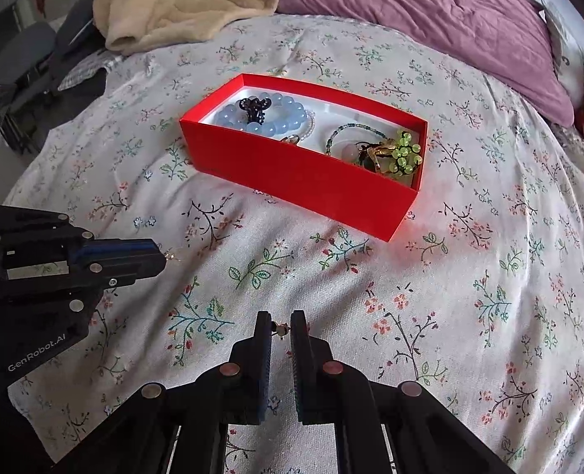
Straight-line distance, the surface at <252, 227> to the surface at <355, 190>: 0.078 meters.
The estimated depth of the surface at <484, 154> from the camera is 0.229 meters.
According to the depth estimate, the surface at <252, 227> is 0.186 meters from the camera.
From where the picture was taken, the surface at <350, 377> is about 0.069 meters away.
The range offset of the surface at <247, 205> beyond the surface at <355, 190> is 0.038 meters.
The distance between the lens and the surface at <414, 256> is 0.169 meters.
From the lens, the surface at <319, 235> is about 0.183 meters away.
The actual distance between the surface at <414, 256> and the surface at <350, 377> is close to 0.126 meters.
